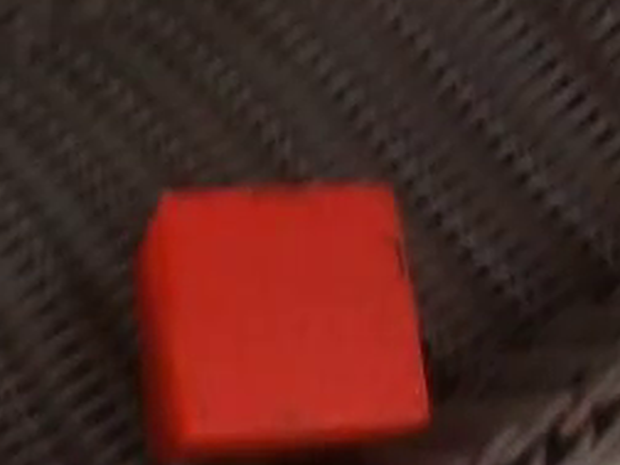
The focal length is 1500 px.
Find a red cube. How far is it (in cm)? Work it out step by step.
Position in the image: (279, 318)
Opposite edges: (265, 187), (292, 446)
Apparent span = √((292 − 265)² + (446 − 187)²) = 260 px
Real span ≈ 5.1 cm
Depth = focal length × real span / apparent span = 1500 × 5.1 / 260 = 29.4 cm
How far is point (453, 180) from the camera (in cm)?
35.6
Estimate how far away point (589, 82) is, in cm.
36.6
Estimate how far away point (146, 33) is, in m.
0.369
